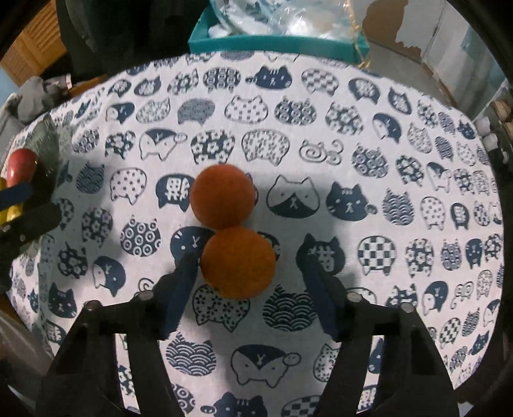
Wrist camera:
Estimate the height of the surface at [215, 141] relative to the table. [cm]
0.0
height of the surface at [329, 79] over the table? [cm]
2.0
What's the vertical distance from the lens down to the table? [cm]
14.6
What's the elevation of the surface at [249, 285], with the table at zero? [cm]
3.5
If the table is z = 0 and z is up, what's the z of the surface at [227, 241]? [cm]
3.4
